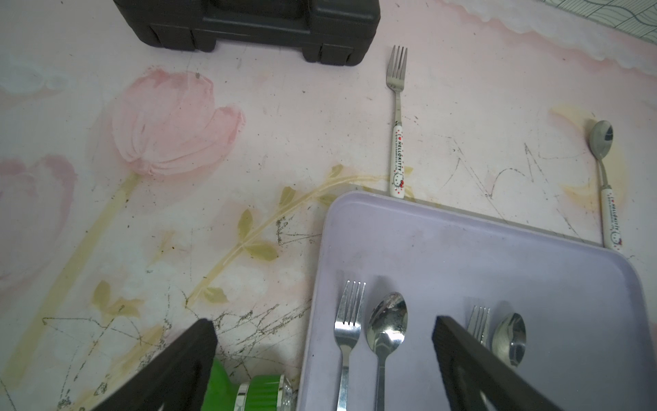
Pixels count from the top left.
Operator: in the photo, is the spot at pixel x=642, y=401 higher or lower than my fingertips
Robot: lower
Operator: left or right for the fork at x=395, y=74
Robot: right
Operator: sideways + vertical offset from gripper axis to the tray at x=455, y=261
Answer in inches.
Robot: 5 in to the right, then 3 in down
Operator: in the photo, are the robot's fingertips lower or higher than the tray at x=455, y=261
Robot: lower
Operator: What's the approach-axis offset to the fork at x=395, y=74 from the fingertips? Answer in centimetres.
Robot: 26 cm
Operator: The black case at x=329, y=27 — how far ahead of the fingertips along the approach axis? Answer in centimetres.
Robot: 20 cm
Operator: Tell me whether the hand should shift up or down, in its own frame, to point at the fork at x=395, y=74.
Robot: up
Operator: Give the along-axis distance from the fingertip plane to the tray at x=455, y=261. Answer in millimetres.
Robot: 125 mm
